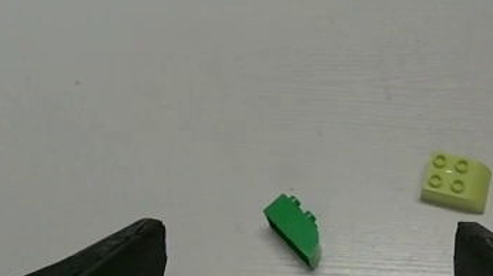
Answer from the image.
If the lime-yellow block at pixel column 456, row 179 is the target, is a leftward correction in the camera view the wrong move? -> Yes
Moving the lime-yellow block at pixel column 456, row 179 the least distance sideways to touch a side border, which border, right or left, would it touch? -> Right
